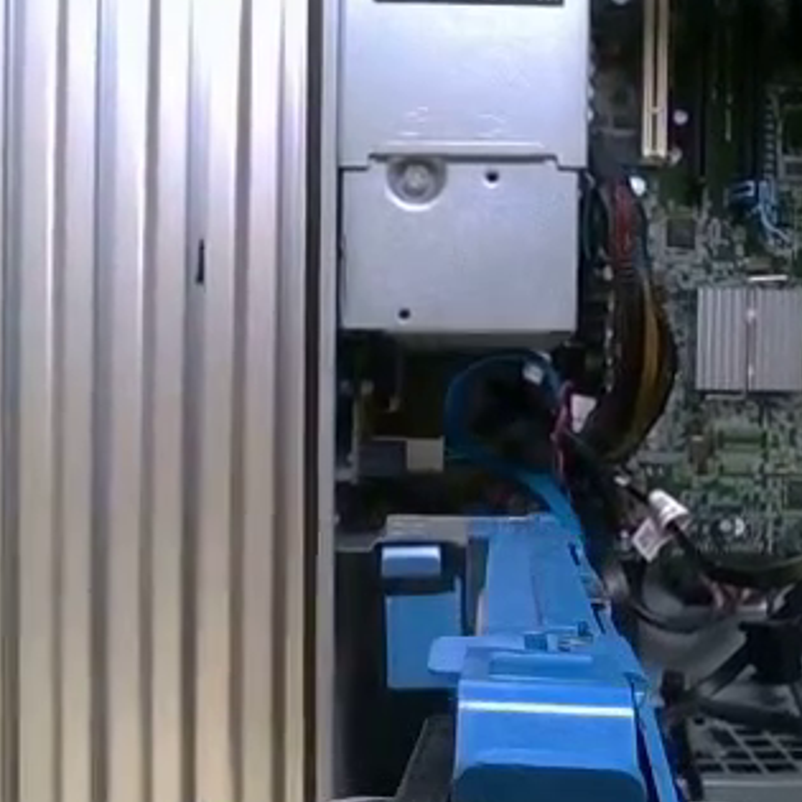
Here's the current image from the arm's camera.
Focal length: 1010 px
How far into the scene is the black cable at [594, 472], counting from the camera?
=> About 33.5cm
